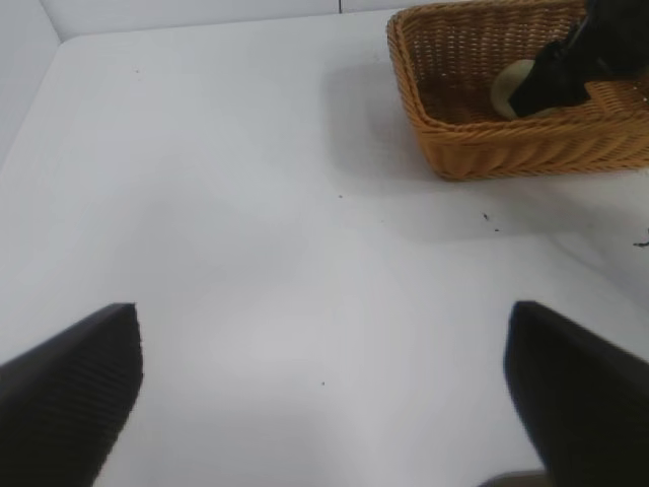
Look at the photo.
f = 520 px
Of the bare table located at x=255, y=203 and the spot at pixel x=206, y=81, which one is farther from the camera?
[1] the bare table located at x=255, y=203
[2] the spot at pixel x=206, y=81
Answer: [2] the spot at pixel x=206, y=81
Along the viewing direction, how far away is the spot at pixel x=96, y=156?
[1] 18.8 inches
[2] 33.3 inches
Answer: [1] 18.8 inches
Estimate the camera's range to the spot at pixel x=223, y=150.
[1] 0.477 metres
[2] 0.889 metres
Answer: [1] 0.477 metres
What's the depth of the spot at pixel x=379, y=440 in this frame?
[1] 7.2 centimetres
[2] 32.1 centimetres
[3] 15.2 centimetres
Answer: [2] 32.1 centimetres
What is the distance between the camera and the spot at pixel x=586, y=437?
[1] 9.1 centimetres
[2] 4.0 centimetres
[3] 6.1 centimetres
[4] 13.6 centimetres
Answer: [1] 9.1 centimetres
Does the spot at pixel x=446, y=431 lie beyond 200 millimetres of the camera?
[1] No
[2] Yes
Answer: [2] Yes
